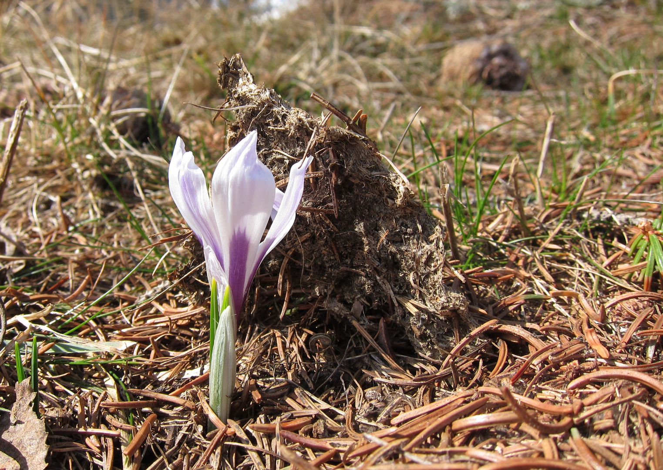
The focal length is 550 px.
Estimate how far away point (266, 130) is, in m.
0.161
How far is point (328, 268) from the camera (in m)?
0.165
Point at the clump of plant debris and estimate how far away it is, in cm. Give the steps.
Location: (348, 219)
Edges: (226, 59), (443, 346)
Size in pixels = sqrt((443 - 226)**2 + (346 - 59)**2) = 360 px
Actual size ~ 10.4 cm
Distance from the camera = focal length * actual size / size in pixels = 550 * 10.4 / 360 = 15.9 cm
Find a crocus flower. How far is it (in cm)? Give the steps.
Location: (232, 234)
Edges: (222, 419), (240, 140)
Size in pixels = sqrt((240 - 222)**2 + (419 - 140)**2) = 280 px
Actual size ~ 6.9 cm
Distance from the camera = focal length * actual size / size in pixels = 550 * 6.9 / 280 = 13.6 cm
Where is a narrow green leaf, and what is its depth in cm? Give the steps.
Location: (486, 196)
Edges: (473, 233), (507, 155)
Size in pixels = sqrt((507 - 473)**2 + (233 - 155)**2) = 85 px
Actual size ~ 3.0 cm
Distance from the camera = focal length * actual size / size in pixels = 550 * 3.0 / 85 = 19.4 cm
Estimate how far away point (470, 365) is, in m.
0.151
